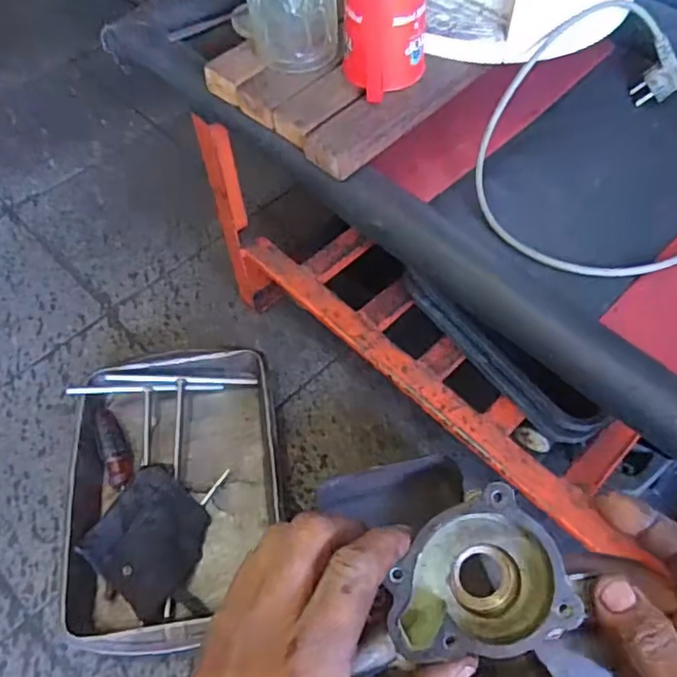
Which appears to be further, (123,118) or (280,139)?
(123,118)

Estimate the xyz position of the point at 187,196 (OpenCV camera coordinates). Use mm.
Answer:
(-252, -237, 1018)

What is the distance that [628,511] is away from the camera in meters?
0.289

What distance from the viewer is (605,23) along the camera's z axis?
1.850 ft

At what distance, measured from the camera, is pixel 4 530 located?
740 millimetres

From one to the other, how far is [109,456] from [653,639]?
655mm

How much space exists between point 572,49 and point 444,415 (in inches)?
15.05

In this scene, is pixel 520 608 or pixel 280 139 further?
pixel 280 139

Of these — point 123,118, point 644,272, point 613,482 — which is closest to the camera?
point 644,272

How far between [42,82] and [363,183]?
0.995 m

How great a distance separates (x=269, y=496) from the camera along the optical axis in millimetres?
730

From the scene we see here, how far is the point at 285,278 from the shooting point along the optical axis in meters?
0.740

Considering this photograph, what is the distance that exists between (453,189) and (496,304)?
0.441 feet

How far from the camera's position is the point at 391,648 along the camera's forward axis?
0.257 meters

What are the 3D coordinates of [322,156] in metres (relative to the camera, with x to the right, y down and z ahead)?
(-0.013, -0.149, 0.500)

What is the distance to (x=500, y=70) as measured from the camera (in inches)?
21.72

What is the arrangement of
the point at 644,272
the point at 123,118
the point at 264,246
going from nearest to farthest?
the point at 644,272
the point at 264,246
the point at 123,118

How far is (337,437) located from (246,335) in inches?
8.14

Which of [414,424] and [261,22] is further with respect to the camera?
[414,424]

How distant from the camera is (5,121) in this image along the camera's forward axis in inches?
45.14

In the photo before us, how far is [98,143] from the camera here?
44.18 inches

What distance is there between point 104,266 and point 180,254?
119mm

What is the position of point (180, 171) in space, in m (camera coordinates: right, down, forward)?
(-0.273, -0.288, 1.054)
